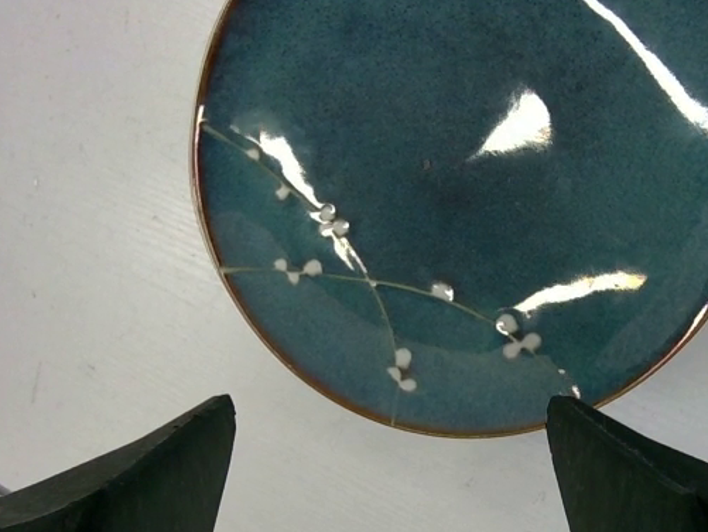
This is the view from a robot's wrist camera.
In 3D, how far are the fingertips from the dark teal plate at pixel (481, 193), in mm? Something like 117 mm.
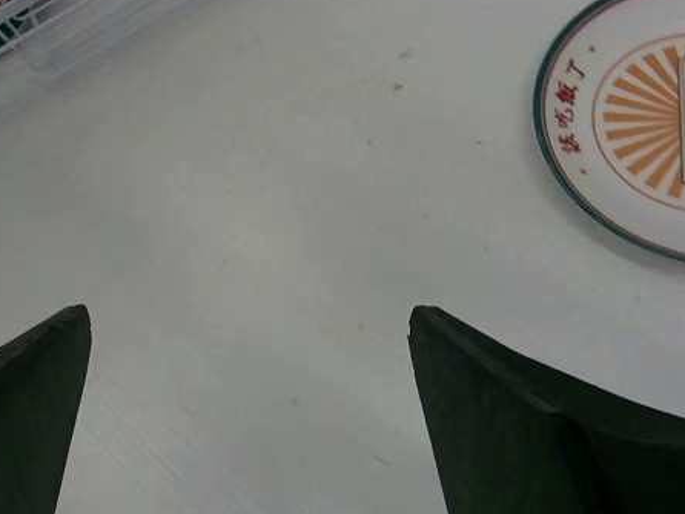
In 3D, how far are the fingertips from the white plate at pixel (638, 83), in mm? Something like 355 mm.
